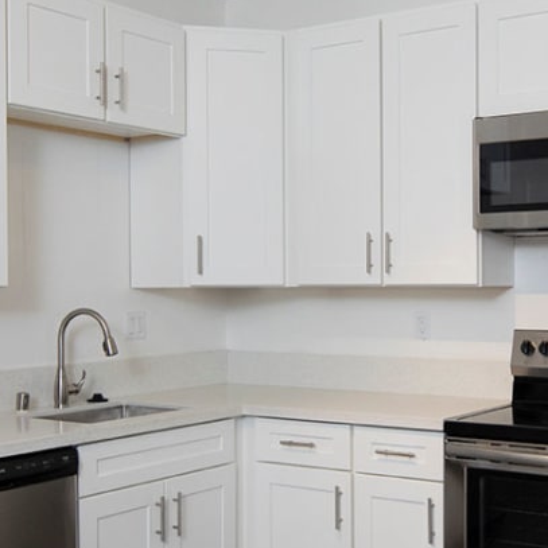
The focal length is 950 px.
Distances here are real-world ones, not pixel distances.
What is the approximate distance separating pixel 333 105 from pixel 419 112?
381 millimetres

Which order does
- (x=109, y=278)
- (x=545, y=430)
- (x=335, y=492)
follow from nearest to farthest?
(x=545, y=430) < (x=335, y=492) < (x=109, y=278)

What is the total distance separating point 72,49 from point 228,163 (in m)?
0.74

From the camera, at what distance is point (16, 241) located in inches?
141

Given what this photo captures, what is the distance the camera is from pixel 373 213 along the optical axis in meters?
3.52

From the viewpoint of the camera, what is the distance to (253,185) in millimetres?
3797

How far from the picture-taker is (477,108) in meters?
3.26

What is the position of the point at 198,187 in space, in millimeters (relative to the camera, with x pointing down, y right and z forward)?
(-340, -290, 3858)

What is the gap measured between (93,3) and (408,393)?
1.86 metres

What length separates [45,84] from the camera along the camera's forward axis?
130 inches

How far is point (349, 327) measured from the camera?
402 cm

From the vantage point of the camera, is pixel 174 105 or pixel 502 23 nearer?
pixel 502 23

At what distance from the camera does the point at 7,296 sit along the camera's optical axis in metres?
3.56

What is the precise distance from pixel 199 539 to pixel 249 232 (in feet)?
3.89

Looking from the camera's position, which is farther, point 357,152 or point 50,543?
point 357,152

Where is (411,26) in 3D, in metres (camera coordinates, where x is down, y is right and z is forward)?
(-0.90, 0.50, 3.43)

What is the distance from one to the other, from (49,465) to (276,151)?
1.52 meters

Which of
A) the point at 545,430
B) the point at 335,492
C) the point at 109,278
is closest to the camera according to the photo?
the point at 545,430

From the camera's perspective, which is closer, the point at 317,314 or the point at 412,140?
the point at 412,140

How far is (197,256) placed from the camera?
153 inches

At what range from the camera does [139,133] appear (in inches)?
152

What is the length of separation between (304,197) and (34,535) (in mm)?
1591

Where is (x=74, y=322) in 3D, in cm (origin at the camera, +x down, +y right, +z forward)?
(19, -76, 380)
